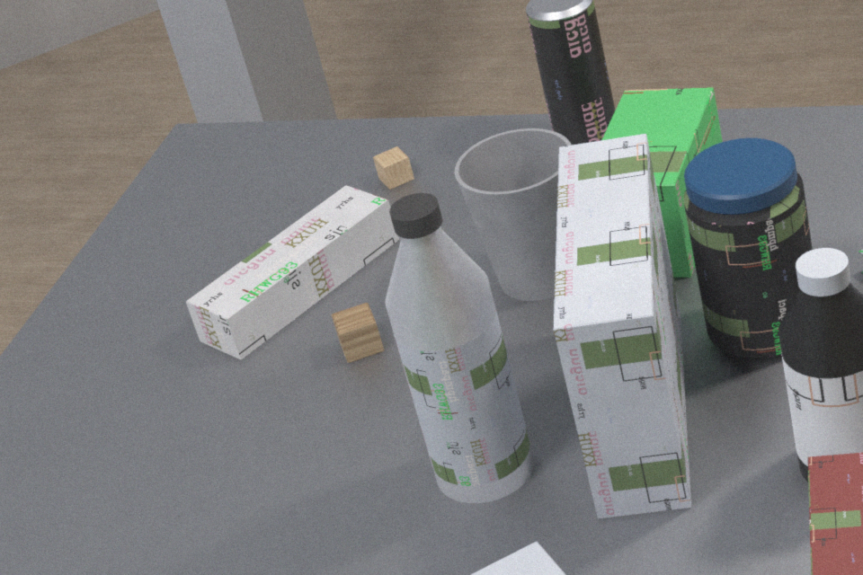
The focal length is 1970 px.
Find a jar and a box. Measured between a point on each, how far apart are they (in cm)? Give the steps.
Jar: at (746, 241), depth ≈ 126.9 cm
Box: at (292, 271), depth ≈ 148.0 cm
Difference across the image ≈ 30.7 cm
Depth difference = 148.0 - 126.9 = 21.1 cm
Distance = √(difference across the image² + depth difference²) = √(30.7² + 21.1²) = 37.3 cm
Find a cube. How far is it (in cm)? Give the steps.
Position in the image: (394, 167)
Edges: (386, 151), (401, 184)
Apparent span = √((401 - 386)² + (184 - 151)²) = 36 px
Actual span ≈ 3.0 cm
Depth = focal length · actual span / apparent span = 1970 · 3.0 / 36 = 164.2 cm
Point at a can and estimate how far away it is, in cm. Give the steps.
Position in the image: (572, 67)
Edges: (540, 75), (605, 62)
Apparent span = √((605 - 540)² + (75 - 62)²) = 66 px
Actual span ≈ 5.1 cm
Depth = focal length · actual span / apparent span = 1970 · 5.1 / 66 = 152.2 cm
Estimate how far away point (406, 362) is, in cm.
122.8
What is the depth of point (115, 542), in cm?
132.5
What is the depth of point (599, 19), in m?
3.668
